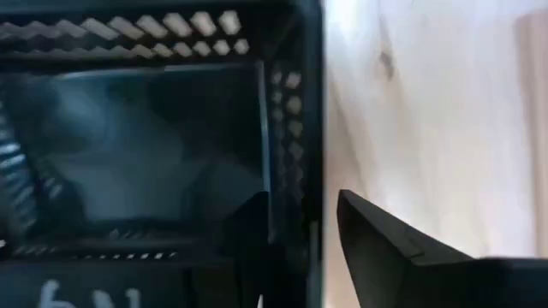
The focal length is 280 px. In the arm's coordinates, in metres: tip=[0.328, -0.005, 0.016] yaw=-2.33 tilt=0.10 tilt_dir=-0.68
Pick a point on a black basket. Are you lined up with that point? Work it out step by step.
Black basket: at (160, 91)
Going straight down, the gripper lands at: (297, 179)
Error right in the picture ≈ -0.061 m
Error up in the picture ≈ 0.043 m
Picture right, in the arm's axes = (cos(yaw), sin(yaw)) = (cos(-2.33), sin(-2.33)) = (-0.688, -0.725)
Picture up, in the arm's axes = (-sin(yaw), cos(yaw)) = (0.725, -0.688)
Move = error right × picture right + error up × picture up = -0.061 × (-0.688, -0.725) + 0.043 × (0.725, -0.688) = (0.073, 0.015) m
Target = tip + move = (0.328, -0.005) + (0.073, 0.015) = (0.401, 0.010) m
Length of the move = √(0.073² + 0.015²) = 0.075 m
Lined up (within 0.02 m)? 0.075 ≥ 0.02, so no
